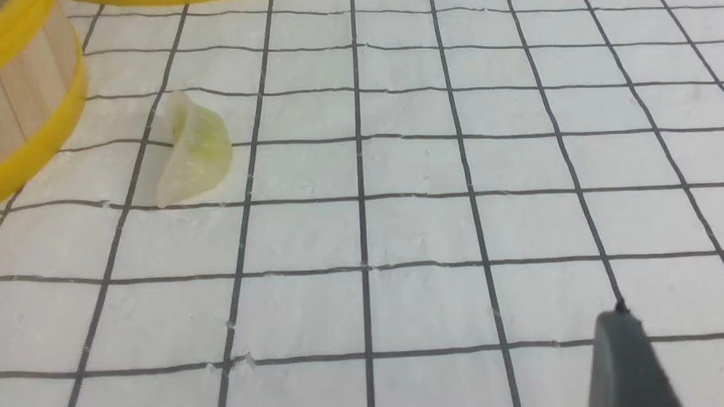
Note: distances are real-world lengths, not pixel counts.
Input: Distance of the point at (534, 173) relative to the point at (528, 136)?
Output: They're about 27 millimeters apart.
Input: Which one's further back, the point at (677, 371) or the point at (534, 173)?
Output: The point at (534, 173) is deeper.
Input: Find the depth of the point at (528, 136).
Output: 337 millimeters, roughly.
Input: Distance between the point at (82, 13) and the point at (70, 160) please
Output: approx 133 millimeters
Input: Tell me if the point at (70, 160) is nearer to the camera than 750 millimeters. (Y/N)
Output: Y.
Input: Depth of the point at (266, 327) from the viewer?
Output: Maybe 260 millimeters.
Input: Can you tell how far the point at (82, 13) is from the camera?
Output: It's roughly 423 millimeters from the lens.
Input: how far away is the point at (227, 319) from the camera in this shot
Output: Its depth is about 263 millimeters.
